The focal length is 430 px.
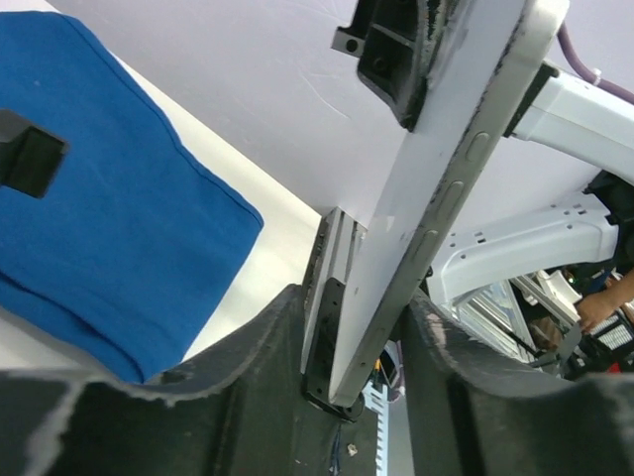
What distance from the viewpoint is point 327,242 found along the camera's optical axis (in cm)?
67.0

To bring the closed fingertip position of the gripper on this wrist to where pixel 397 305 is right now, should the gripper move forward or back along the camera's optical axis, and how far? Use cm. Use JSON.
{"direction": "back", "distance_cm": 3.1}

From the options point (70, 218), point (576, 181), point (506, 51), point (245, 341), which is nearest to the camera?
point (506, 51)

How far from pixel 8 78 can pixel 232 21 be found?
0.331 m

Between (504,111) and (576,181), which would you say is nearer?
(504,111)

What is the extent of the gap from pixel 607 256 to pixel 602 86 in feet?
0.533

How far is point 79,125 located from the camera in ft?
1.407

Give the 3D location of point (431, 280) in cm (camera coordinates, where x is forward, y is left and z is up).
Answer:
(41.9, -11.5, -4.2)

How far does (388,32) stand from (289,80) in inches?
19.85

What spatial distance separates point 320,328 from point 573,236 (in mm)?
285

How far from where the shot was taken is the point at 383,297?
0.117 m

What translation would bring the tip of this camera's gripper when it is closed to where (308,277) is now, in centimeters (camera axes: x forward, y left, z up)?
(43.4, 2.2, -3.4)

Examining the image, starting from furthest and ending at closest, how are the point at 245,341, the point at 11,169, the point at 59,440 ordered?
the point at 11,169 → the point at 245,341 → the point at 59,440

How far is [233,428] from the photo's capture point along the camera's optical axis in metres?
0.062

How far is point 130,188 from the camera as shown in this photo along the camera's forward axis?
17.27 inches

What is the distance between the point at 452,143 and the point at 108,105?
466 millimetres

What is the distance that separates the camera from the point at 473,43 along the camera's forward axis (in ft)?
0.328

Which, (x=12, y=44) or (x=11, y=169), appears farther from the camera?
(x=12, y=44)

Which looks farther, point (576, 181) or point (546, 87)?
point (576, 181)

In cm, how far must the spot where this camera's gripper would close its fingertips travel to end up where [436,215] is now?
5.9

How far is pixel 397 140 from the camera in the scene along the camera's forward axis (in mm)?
694

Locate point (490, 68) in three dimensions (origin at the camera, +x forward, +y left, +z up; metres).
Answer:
(0.080, -0.034, 0.033)

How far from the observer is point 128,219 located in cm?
41.6

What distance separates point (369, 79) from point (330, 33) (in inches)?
18.98

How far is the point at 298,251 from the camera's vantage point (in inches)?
23.68

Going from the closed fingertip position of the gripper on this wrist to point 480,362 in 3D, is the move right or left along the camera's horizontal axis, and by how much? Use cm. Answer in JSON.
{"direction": "right", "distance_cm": 1.9}

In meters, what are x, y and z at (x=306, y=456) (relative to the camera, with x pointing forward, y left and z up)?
(0.383, 0.009, -0.195)
